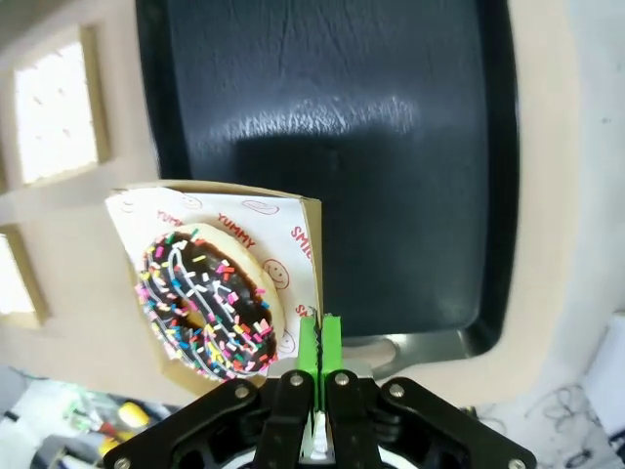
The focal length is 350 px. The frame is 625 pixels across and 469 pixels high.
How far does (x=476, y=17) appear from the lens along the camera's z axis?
217 millimetres

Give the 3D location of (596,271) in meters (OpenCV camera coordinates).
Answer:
(1.129, 0.115, 1.119)

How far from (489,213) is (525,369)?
207 mm

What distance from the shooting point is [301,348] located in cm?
12.4

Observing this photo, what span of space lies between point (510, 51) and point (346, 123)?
13.9 cm

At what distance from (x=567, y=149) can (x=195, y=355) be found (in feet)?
1.071

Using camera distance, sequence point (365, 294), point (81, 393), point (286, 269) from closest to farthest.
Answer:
point (286, 269)
point (365, 294)
point (81, 393)

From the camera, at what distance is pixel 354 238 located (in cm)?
29.6

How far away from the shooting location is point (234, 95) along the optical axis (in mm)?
261

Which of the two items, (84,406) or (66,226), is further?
(84,406)

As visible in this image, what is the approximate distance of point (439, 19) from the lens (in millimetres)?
222

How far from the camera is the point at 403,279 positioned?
30.6 cm

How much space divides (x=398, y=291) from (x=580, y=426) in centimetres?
220.6

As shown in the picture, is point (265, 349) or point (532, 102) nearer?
point (265, 349)

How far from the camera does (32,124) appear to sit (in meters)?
0.287

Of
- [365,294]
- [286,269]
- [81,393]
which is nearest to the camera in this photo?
[286,269]

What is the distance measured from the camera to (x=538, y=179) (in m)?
0.263

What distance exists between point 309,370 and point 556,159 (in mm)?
278

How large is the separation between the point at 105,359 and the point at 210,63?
395 mm

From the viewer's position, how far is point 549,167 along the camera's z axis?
258 millimetres

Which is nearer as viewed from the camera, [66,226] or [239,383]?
[239,383]

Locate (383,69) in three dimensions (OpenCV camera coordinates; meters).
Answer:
(0.050, -0.130, 0.243)

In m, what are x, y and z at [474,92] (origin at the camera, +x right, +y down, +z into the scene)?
(0.122, -0.117, 0.240)
